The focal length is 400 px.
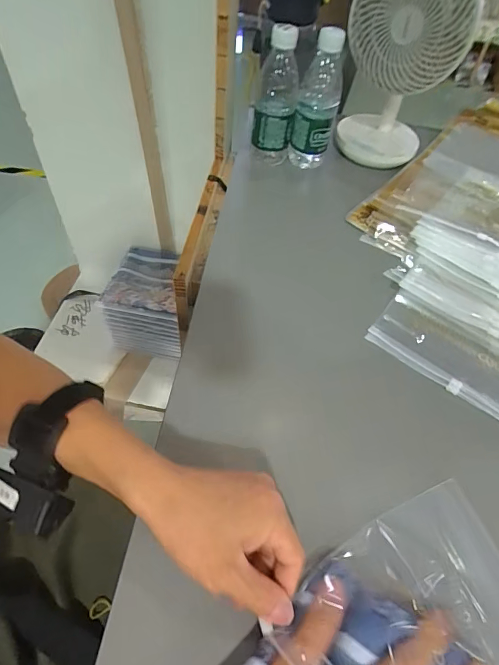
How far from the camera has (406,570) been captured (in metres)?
0.307

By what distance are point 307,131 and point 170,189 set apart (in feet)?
1.168

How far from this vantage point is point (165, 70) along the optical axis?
2.582 feet

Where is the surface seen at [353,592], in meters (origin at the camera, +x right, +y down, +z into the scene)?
(0.075, 0.189, 0.289)

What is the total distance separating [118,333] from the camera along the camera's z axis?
2.621ft

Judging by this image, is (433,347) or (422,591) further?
(433,347)

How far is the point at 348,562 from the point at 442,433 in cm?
17.0

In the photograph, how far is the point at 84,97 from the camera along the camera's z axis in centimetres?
58.9

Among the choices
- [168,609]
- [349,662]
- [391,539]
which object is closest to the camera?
[349,662]

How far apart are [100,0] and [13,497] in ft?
1.394

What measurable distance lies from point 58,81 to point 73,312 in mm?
473

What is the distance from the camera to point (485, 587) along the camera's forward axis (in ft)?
1.024

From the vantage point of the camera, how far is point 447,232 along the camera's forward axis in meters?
0.520

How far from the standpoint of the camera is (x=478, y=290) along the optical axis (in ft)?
1.590

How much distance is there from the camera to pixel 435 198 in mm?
581

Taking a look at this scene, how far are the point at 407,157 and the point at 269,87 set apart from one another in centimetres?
24.7

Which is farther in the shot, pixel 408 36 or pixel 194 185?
pixel 194 185

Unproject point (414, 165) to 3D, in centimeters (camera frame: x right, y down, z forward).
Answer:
(26.2, -26.6, 63.1)

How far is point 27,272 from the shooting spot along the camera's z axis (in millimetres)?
1508

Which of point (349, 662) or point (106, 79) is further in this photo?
point (106, 79)

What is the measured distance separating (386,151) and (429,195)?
10.9 centimetres

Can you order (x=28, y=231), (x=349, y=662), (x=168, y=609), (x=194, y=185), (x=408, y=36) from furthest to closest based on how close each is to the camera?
1. (x=28, y=231)
2. (x=194, y=185)
3. (x=408, y=36)
4. (x=168, y=609)
5. (x=349, y=662)

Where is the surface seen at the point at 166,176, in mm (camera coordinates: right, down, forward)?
(-169, -317, 805)
